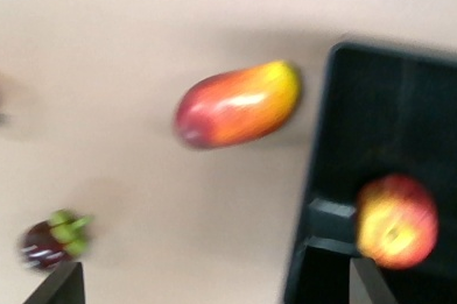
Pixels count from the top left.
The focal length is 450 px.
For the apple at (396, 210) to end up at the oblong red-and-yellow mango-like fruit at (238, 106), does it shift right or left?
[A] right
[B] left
B
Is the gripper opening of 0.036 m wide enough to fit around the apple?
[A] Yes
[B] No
B
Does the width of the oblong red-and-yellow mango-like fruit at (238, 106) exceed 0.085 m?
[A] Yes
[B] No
B
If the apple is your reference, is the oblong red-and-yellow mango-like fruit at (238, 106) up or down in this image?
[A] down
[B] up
B
